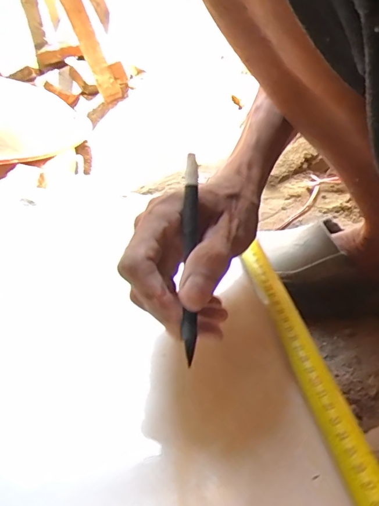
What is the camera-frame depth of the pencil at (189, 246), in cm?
24.4
